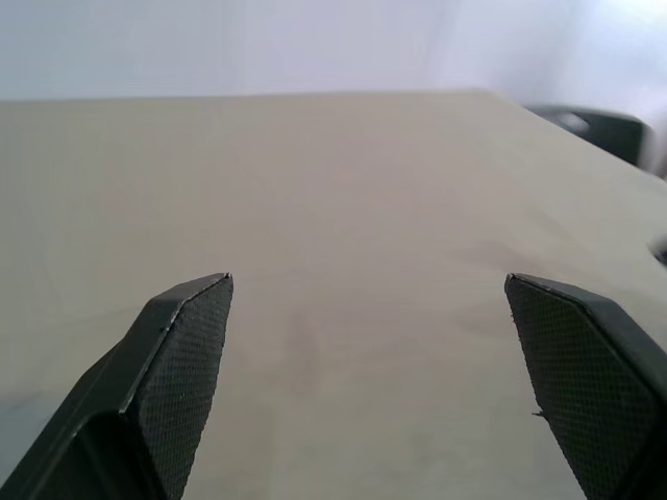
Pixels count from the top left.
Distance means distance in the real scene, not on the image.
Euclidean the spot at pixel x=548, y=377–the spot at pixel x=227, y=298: 7.6 centimeters.
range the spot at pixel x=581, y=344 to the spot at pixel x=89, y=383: 8.3 centimeters.
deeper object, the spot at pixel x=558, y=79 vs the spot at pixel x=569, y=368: The spot at pixel x=558, y=79.
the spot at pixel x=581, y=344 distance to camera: 7.3 centimeters.
